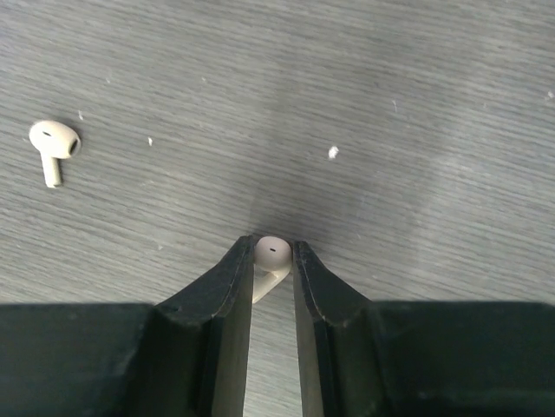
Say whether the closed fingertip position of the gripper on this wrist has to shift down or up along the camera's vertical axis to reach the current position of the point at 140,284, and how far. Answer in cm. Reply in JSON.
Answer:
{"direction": "down", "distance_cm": 2.0}

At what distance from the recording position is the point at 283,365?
0.166 m

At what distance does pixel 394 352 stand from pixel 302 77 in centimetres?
12.2

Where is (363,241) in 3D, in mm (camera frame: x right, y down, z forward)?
(36, 14, 146)

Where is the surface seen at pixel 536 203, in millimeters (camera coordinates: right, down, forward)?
(102, -2, 132)

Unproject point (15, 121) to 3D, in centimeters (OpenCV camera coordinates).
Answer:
(-12.3, -4.0, 15.7)

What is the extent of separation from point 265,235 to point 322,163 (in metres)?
0.040

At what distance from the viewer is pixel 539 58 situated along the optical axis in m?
0.121

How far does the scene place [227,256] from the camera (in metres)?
0.118

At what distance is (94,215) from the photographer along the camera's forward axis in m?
0.162

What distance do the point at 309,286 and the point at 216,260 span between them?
0.077 metres

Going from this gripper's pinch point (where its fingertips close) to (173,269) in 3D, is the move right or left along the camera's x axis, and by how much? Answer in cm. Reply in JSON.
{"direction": "left", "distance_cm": 4.7}

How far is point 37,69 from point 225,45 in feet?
0.285

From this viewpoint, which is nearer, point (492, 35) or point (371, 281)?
point (492, 35)

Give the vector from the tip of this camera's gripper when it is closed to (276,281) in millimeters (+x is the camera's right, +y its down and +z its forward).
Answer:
(2, 15, 3)

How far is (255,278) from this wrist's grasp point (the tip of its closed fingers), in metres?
0.017

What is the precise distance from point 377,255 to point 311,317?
8.8cm

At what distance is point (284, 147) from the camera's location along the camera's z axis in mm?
142

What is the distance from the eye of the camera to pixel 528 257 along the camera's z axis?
13.7 cm

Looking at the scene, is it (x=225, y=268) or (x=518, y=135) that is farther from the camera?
(x=518, y=135)

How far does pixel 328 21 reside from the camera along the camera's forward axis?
0.128 metres

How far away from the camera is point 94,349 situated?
3.1 centimetres

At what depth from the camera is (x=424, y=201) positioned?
5.45 inches
